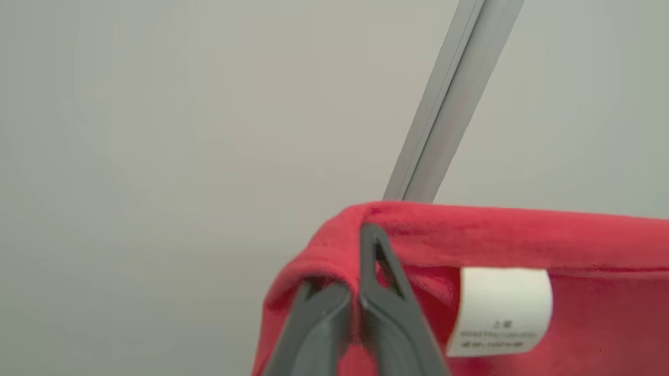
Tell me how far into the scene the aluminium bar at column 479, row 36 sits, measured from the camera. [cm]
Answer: 38.0 centimeters
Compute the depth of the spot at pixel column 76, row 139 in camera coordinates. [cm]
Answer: 35.5 centimeters
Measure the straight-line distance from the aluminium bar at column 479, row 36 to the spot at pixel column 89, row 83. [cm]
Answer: 33.6 centimeters
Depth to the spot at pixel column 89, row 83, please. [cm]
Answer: 33.7 centimeters
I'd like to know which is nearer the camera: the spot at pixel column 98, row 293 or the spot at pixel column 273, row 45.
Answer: the spot at pixel column 273, row 45
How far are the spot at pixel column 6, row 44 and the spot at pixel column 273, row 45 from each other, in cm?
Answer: 19.4 centimeters
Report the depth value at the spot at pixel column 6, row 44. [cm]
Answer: 31.3 centimeters
